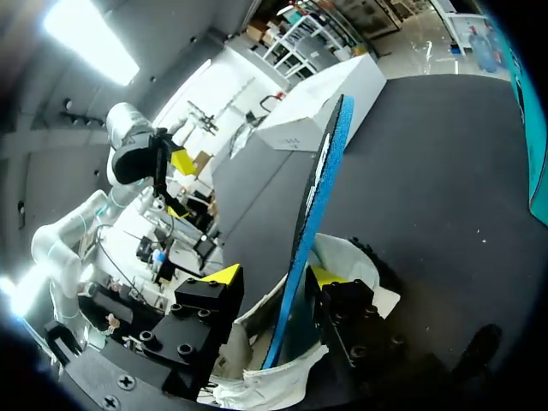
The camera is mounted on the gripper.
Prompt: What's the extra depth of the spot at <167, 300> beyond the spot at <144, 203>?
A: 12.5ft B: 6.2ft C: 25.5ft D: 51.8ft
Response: B

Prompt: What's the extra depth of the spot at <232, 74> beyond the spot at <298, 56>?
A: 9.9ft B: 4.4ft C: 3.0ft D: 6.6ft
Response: C

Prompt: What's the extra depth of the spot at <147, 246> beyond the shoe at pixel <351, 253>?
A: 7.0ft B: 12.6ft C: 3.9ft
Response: B

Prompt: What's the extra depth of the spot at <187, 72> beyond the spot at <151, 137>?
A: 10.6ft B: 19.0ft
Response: A

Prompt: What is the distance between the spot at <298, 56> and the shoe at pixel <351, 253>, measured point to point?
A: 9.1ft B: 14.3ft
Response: B

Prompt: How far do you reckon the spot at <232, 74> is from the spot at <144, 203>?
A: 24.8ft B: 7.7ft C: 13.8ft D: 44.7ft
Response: C

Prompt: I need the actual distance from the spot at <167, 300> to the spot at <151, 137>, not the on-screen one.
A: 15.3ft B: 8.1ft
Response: A

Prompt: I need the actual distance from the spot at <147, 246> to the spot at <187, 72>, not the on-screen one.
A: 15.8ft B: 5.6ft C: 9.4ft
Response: A

